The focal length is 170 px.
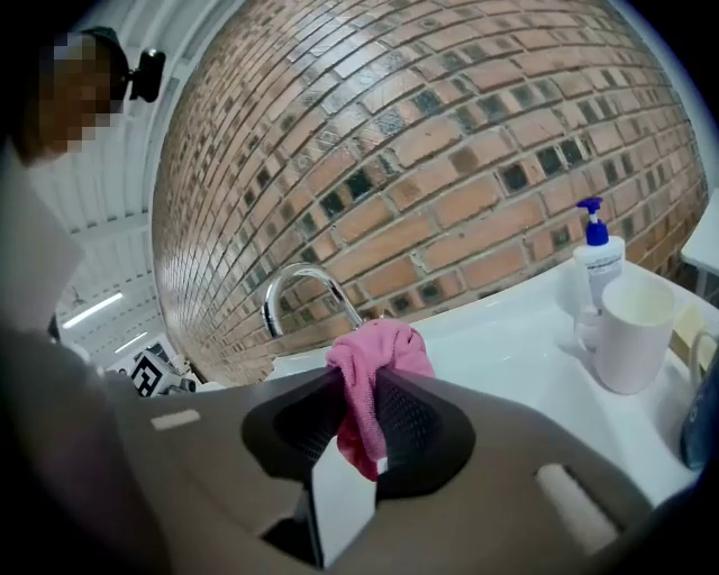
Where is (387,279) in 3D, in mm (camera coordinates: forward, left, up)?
(331, -49, 12)

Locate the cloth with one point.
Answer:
(378,361)

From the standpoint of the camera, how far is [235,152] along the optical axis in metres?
0.344

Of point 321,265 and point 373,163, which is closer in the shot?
point 373,163

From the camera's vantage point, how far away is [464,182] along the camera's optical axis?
8.79 inches

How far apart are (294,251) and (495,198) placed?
0.416 meters

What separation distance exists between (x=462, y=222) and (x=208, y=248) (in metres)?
0.844

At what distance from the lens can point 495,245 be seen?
0.239 metres

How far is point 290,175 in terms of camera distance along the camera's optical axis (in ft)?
1.049

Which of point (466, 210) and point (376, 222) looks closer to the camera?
point (466, 210)

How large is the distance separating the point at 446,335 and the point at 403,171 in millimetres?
298

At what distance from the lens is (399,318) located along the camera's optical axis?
1.158ft

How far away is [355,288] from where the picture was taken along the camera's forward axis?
364mm

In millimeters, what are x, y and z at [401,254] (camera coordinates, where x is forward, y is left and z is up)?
(304, -72, 56)

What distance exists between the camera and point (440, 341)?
0.287 meters

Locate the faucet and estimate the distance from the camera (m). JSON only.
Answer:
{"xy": [273, 303], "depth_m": 0.199}

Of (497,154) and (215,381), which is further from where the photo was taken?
(215,381)

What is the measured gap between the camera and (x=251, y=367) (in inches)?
31.51

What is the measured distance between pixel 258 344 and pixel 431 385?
76.1 cm
